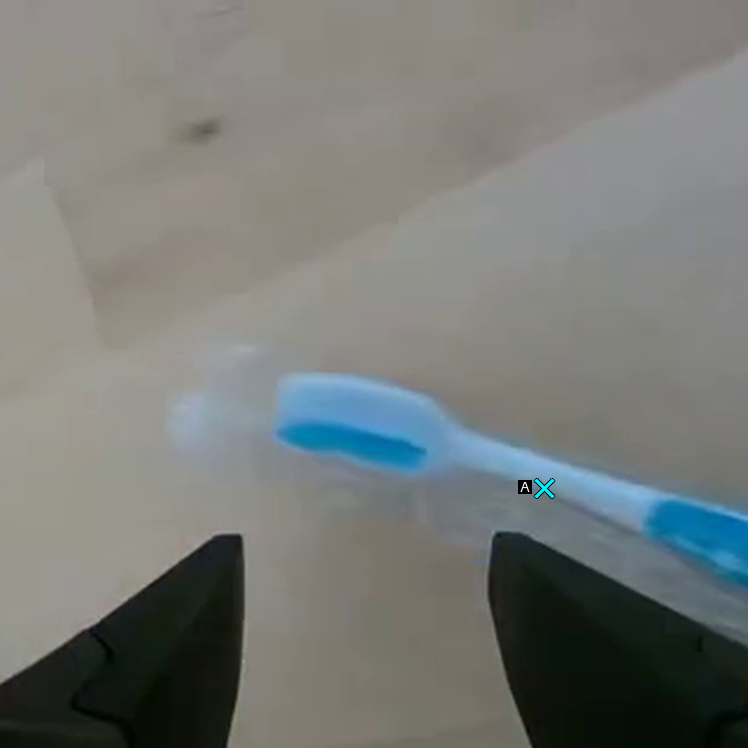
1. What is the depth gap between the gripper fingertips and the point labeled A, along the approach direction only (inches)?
Roughly 1 inch.
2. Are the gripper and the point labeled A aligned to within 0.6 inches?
No
